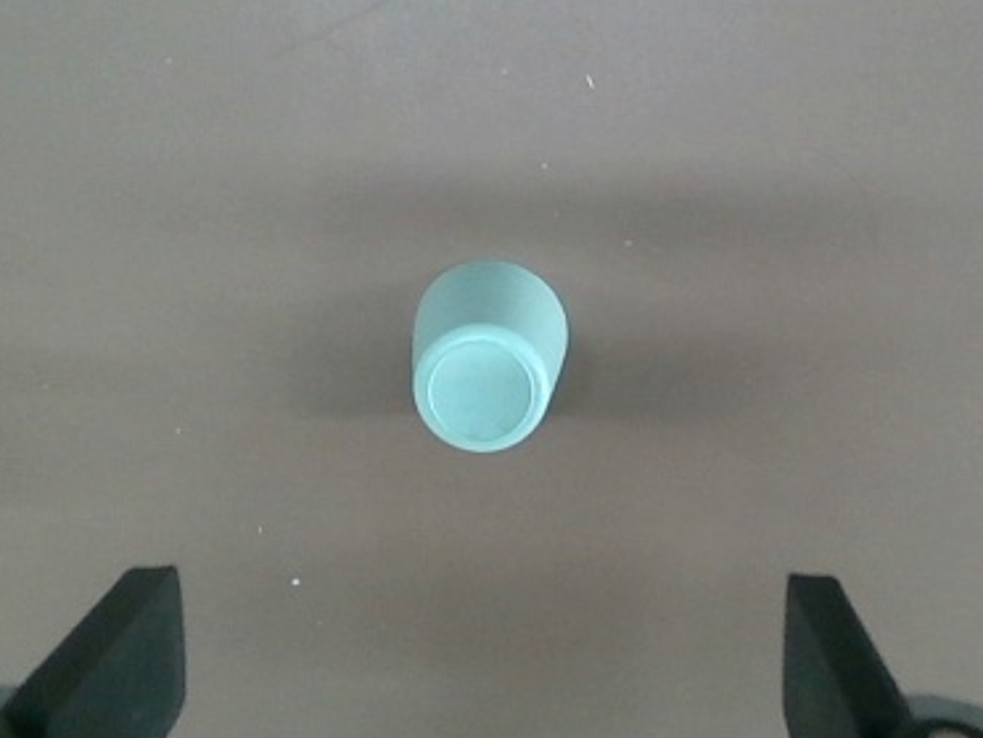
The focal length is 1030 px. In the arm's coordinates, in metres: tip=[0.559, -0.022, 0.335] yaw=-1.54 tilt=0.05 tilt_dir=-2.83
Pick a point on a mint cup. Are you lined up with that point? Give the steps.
Mint cup: pixel (492, 355)
Where the gripper would land: (523, 237)
Error right in the picture ≈ -0.012 m
Error up in the picture ≈ -0.035 m
Picture right, in the arm's axes = (cos(yaw), sin(yaw)) = (cos(-1.54), sin(-1.54)) = (0.031, -1.000)
Picture up, in the arm's axes = (-sin(yaw), cos(yaw)) = (1.000, 0.031)
Move = error right * picture right + error up * picture up = -0.012 * (0.031, -1.000) + (-0.035) * (1.000, 0.031) = (-0.035, 0.011) m
New position = tip + move = (0.559, -0.022) + (-0.035, 0.011) = (0.524, -0.011) m
Length of the move = sqrt((-0.035)^2 + 0.011^2) = 0.037 m
Lined up (within 0.02 m)? 0.037 >= 0.02, so no
